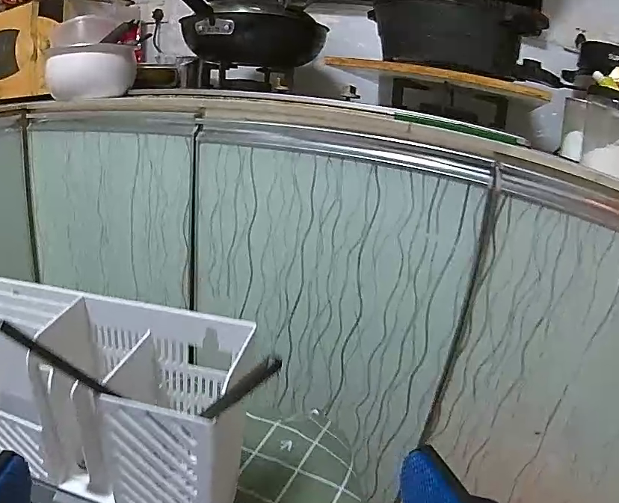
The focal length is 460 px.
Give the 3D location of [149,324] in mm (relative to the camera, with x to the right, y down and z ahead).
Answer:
(-117, 53, 321)

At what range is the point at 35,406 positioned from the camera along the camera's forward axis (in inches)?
10.73

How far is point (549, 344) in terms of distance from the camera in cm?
56.5

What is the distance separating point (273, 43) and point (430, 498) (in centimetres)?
91.7

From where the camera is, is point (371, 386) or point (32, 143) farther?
point (32, 143)

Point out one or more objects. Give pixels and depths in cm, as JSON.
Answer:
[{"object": "white caddy", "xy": [136, 427], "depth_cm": 25.2}]

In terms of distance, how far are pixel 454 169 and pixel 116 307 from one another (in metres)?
0.45

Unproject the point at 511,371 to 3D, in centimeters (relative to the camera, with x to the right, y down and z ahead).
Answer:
(29.4, 15.5, 59.5)

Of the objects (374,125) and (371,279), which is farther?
(371,279)

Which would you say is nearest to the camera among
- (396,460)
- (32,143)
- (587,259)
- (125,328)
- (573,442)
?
(125,328)

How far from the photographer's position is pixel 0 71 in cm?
101.1

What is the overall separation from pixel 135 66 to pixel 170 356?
73.4 cm

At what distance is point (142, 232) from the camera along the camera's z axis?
0.79 m

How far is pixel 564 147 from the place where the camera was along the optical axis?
639 mm

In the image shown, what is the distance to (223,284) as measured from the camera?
2.489 feet

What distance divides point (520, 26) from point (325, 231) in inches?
21.02

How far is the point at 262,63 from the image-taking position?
0.92 m

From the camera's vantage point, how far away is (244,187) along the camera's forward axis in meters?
0.70
